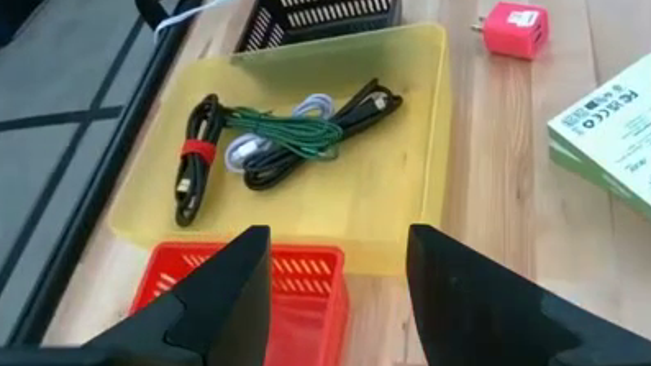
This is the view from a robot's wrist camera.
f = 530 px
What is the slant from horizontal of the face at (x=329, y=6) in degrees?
74
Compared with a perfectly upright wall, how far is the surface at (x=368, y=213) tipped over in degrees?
89
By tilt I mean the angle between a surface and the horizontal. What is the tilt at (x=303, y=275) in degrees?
77
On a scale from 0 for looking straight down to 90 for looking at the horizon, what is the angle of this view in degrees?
40
